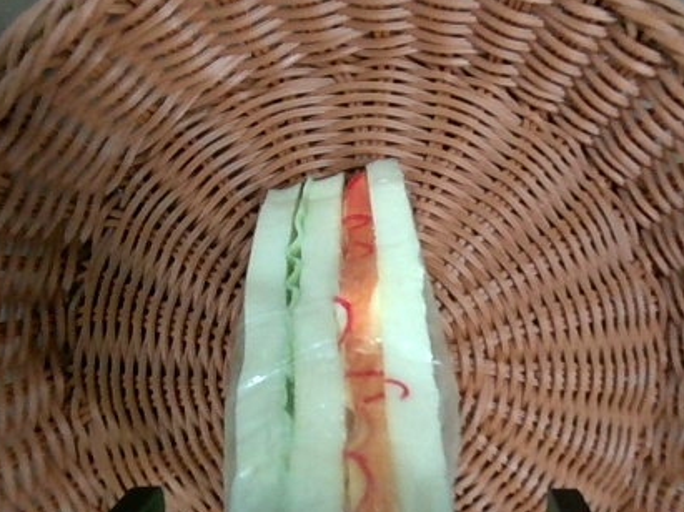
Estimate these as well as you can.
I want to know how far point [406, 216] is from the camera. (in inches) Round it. 8 inches
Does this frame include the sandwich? Yep
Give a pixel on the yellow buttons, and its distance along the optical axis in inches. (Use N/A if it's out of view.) N/A
